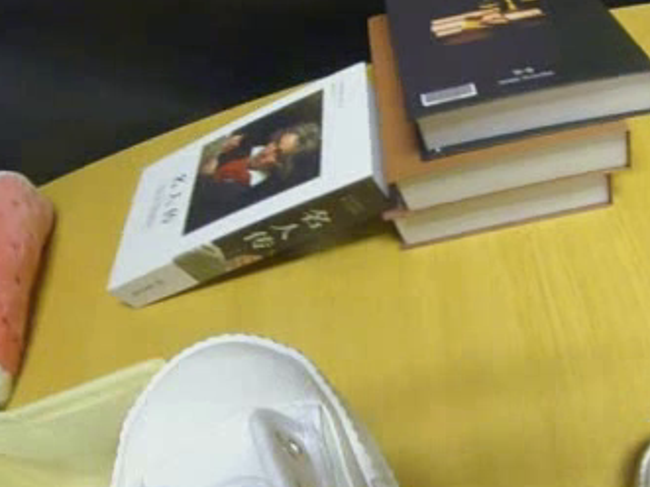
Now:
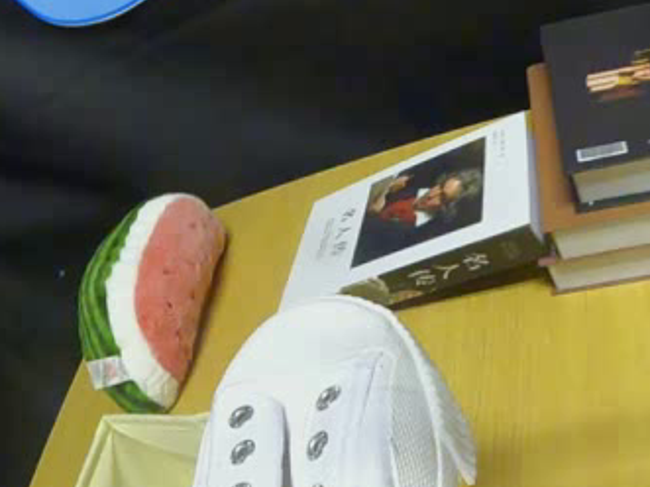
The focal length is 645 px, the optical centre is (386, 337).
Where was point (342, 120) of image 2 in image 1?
[172, 82]
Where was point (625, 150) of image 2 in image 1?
[473, 92]
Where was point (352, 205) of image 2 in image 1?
[182, 169]
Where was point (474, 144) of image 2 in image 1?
[311, 97]
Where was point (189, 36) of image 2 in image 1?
[14, 4]
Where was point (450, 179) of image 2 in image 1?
[286, 135]
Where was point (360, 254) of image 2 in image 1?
[192, 219]
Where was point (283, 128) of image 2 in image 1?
[108, 95]
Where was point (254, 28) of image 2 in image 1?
out of view
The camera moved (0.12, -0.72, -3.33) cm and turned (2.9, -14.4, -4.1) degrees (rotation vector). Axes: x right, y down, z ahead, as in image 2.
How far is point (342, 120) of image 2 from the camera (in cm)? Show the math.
Same point in image 1: (172, 82)
Lens distortion: too large to triangulate
Depth by eye ≈ 83.5 cm
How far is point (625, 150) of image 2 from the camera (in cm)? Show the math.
Same point in image 1: (473, 92)
Lens distortion: too large to triangulate
Depth by eye ≈ 39.8 cm
